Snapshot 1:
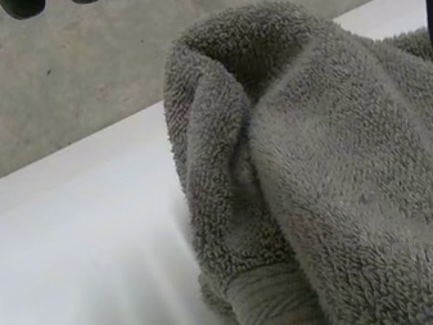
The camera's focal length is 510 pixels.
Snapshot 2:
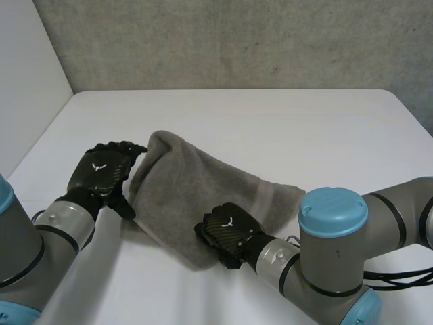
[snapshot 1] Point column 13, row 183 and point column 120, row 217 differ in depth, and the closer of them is point column 120, row 217.
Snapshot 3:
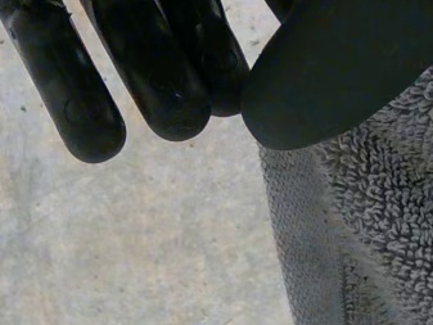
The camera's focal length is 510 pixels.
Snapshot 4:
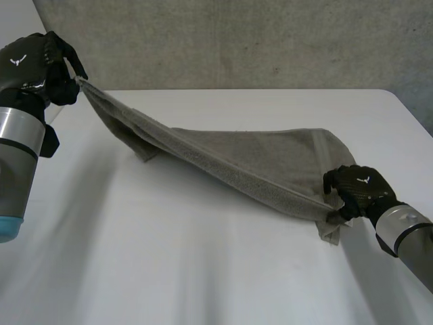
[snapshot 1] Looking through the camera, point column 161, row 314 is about 28.3 cm away.
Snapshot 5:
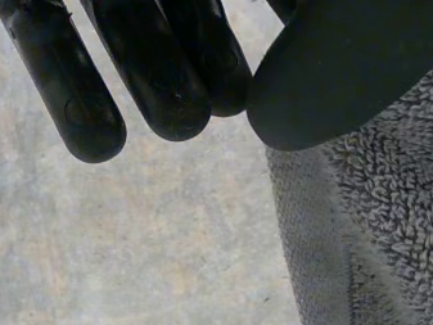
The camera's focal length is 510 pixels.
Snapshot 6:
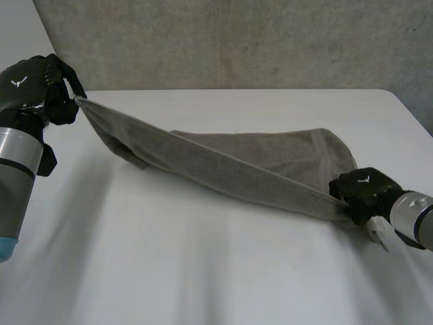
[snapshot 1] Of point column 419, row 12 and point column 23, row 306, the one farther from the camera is point column 419, row 12.
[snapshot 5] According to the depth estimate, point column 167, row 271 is 65.3 cm from the camera.
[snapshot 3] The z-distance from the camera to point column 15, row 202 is 63.8 cm.
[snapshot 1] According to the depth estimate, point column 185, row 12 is 70.7 cm from the camera.
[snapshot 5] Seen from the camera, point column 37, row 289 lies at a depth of 65.0 cm.
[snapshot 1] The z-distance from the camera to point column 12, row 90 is 65.9 cm.
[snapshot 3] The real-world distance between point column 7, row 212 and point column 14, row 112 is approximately 12.7 cm.
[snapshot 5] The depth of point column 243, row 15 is 66.8 cm.
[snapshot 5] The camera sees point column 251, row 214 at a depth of 65.7 cm.
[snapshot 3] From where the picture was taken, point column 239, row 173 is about 64.4 cm away.
